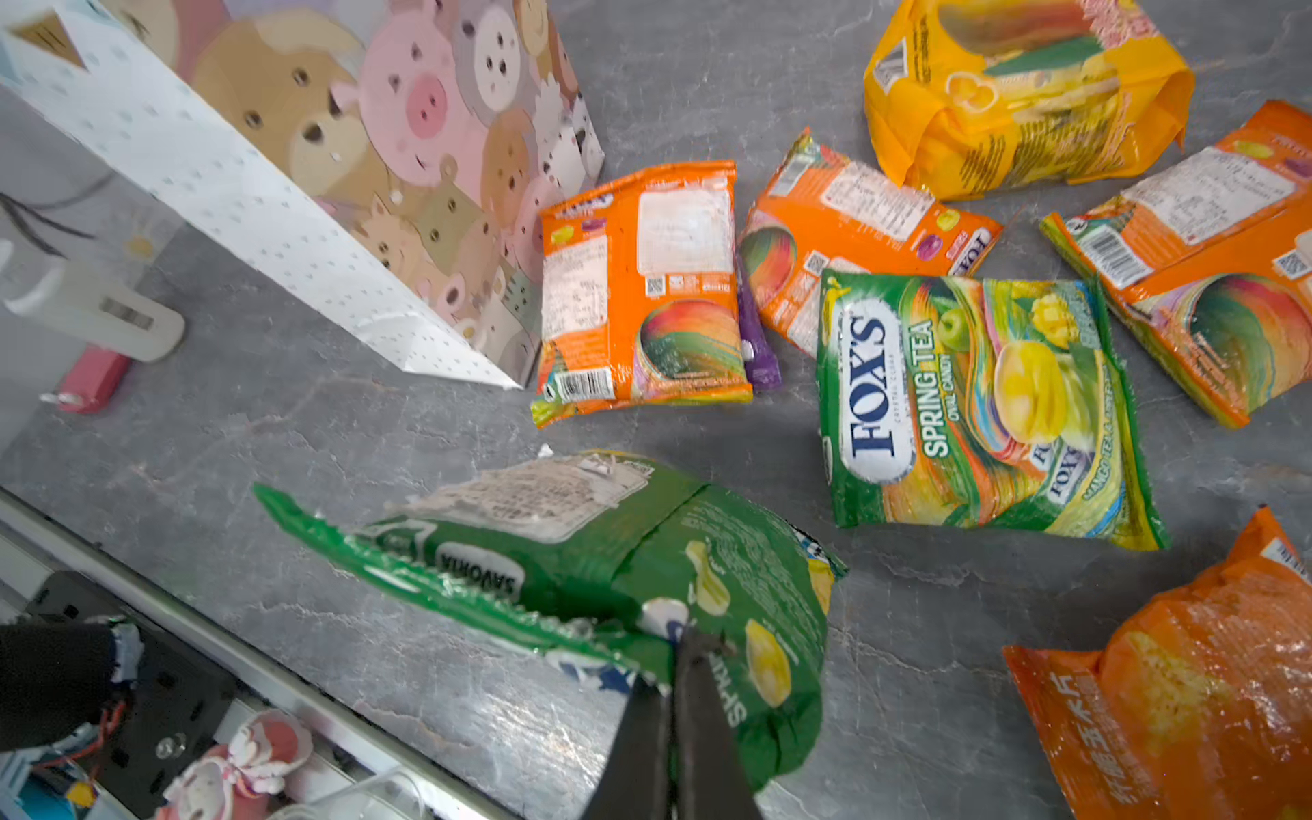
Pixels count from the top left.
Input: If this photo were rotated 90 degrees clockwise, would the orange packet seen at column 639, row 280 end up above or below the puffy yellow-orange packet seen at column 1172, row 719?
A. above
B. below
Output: A
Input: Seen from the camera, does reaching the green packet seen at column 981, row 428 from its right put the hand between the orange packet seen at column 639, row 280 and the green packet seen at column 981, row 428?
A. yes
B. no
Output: B
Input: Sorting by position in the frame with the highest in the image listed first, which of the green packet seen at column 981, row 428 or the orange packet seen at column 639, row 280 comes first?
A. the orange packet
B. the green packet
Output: A
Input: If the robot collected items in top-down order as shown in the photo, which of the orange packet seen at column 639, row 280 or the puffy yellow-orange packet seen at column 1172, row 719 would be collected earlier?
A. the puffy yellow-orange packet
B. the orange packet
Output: B
